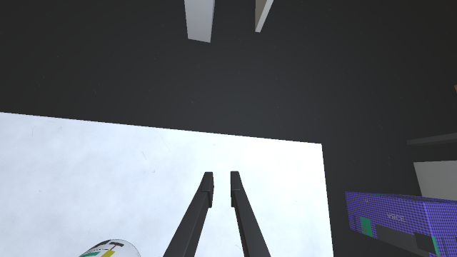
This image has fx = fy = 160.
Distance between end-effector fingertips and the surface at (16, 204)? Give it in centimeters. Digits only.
25.3

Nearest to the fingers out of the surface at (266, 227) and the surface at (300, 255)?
surface at (266, 227)

